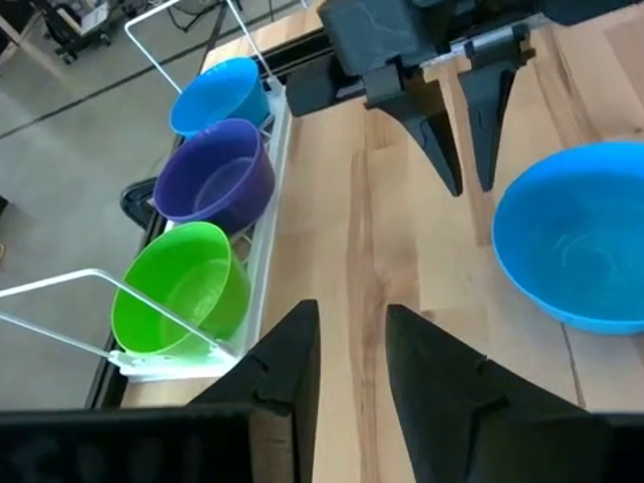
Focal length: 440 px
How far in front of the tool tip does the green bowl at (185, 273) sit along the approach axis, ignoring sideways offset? ~27.6 centimetres
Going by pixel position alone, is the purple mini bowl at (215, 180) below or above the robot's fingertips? Above
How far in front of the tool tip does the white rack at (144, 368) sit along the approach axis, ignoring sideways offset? ~20.9 centimetres
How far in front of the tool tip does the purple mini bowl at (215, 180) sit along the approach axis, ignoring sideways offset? ~35.4 centimetres
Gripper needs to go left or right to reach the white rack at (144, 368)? Left
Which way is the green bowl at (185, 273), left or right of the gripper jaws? Left
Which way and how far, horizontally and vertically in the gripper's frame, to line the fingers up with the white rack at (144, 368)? Left 15.5 centimetres; down 16.5 centimetres
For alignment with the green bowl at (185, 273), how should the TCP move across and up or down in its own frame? Left 13.3 centimetres; down 10.7 centimetres
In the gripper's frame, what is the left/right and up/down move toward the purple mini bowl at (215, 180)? Left 11.7 centimetres; down 3.6 centimetres
